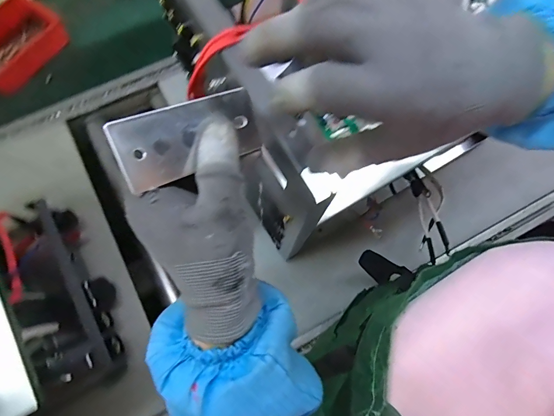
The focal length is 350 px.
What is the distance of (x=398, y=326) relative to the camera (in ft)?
0.82

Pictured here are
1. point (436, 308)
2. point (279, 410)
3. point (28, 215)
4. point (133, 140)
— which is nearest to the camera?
point (133, 140)

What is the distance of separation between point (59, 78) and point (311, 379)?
0.82 meters

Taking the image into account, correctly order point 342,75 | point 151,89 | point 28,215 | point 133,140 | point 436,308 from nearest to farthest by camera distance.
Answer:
1. point 342,75
2. point 133,140
3. point 436,308
4. point 28,215
5. point 151,89

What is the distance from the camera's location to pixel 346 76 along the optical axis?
16.6cm

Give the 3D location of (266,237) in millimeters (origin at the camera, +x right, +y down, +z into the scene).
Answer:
(-19, 54, 635)

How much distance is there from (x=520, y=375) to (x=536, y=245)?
0.389ft

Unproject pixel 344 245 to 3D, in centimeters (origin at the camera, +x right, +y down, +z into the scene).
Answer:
(13.1, 7.2, 68.3)

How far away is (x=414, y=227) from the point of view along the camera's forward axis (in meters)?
0.67

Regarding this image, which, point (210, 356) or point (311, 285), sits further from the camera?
point (311, 285)

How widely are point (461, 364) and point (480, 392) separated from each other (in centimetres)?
1.8

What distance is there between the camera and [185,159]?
0.21 m

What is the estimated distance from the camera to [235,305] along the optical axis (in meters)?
0.22

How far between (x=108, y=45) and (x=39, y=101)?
18.9 cm

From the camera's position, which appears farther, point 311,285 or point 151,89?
point 151,89

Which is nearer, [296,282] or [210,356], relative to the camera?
[210,356]

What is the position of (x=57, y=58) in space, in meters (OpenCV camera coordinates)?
(-0.480, -0.328, 0.769)

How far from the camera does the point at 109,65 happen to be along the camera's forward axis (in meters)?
0.77

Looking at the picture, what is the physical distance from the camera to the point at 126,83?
2.464ft

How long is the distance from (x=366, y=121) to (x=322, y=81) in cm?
3.1

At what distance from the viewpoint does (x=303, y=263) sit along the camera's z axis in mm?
659

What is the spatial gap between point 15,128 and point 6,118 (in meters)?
0.04

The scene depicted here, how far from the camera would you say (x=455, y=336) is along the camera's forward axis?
219 mm
